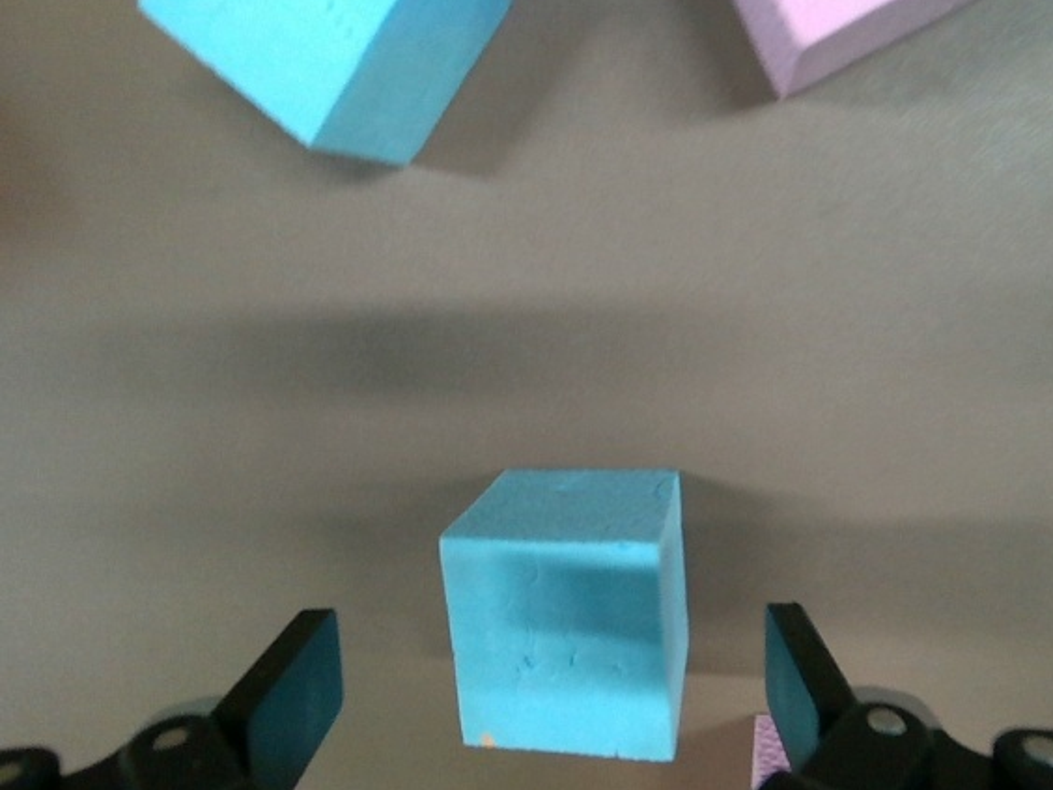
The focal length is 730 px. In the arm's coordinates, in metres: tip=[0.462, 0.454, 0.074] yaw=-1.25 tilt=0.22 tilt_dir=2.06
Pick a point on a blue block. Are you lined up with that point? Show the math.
Blue block: pixel (562, 563)
Spot straight below the gripper: (575, 575)
Gap right in the picture ≈ -0.003 m
Gap up in the picture ≈ 0.003 m
Picture right, in the arm's axes = (cos(yaw), sin(yaw)) = (cos(-1.25), sin(-1.25)) = (0.315, -0.949)
Picture up, in the arm's axes = (-sin(yaw), cos(yaw)) = (0.949, 0.315)
Move = gap right * picture right + gap up * picture up = -0.003 * (0.315, -0.949) + 0.003 * (0.949, 0.315) = (0.002, 0.004) m
Target = tip + move = (0.462, 0.454) + (0.002, 0.004) = (0.464, 0.458) m
Length of the move = sqrt(0.002^2 + 0.004^2) = 0.004 m
Lined up (within 0.02 m)? 0.004 < 0.02, so yes
